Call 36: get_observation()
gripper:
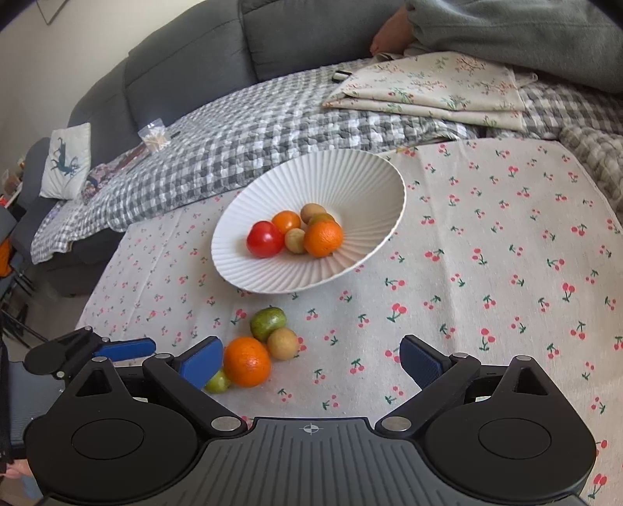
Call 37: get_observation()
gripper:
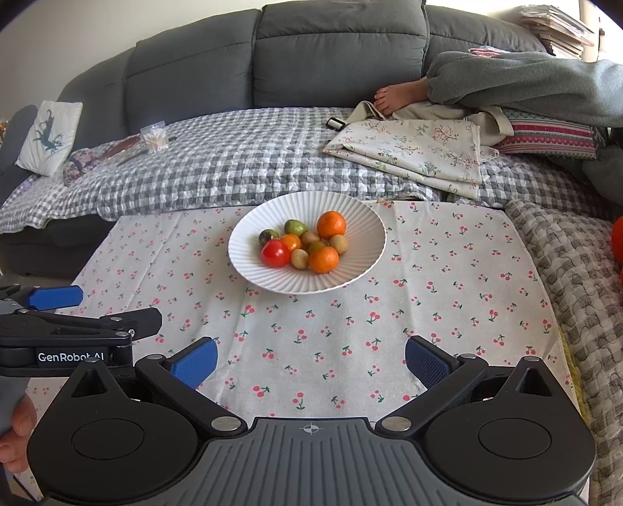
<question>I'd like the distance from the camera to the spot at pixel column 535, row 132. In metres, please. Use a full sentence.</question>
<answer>From the look of it, the spot at pixel column 535, row 132 is 0.439 meters from the camera.</answer>
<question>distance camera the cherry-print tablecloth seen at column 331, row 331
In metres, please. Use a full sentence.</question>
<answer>The cherry-print tablecloth seen at column 331, row 331 is at a depth of 0.330 meters.</answer>
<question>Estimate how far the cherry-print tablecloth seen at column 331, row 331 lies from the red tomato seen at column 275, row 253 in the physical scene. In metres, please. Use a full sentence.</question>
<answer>Taking depth into account, the red tomato seen at column 275, row 253 and the cherry-print tablecloth seen at column 331, row 331 are 0.122 meters apart.</answer>
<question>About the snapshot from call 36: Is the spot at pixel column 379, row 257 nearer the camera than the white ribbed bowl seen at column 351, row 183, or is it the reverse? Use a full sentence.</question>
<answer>Between the spot at pixel column 379, row 257 and the white ribbed bowl seen at column 351, row 183, the lens is nearest to the spot at pixel column 379, row 257.</answer>
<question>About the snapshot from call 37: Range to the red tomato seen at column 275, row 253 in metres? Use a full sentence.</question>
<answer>From the look of it, the red tomato seen at column 275, row 253 is 0.371 meters from the camera.</answer>
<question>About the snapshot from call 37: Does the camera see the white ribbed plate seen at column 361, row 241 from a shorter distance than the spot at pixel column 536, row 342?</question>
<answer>no</answer>
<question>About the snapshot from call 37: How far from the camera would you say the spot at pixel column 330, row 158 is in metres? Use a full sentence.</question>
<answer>The scene depth at the spot at pixel column 330, row 158 is 0.529 meters.</answer>
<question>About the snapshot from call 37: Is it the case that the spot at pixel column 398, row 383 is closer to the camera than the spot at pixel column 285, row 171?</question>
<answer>yes</answer>
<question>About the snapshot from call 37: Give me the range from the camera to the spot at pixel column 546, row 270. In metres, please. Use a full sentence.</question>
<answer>Looking through the camera, the spot at pixel column 546, row 270 is about 0.318 meters away.</answer>
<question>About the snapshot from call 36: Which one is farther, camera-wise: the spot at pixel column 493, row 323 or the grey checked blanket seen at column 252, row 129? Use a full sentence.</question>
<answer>Depth comparison of the spot at pixel column 493, row 323 and the grey checked blanket seen at column 252, row 129: the farther is the grey checked blanket seen at column 252, row 129.</answer>
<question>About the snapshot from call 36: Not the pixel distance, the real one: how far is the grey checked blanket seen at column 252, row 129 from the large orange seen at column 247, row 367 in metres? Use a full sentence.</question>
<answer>A string stretched from the grey checked blanket seen at column 252, row 129 to the large orange seen at column 247, row 367 would measure 0.402 meters.</answer>
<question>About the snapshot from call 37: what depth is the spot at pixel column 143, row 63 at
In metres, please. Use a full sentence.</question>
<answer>The spot at pixel column 143, row 63 has a depth from the camera of 0.832 meters.</answer>
